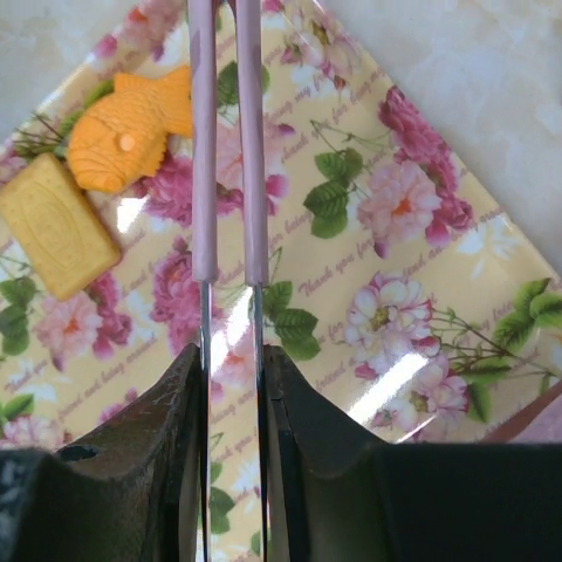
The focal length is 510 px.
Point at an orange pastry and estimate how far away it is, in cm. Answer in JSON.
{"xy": [115, 152], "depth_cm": 19.9}
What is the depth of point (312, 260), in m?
0.21
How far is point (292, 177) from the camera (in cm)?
20.6
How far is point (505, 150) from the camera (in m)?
0.20
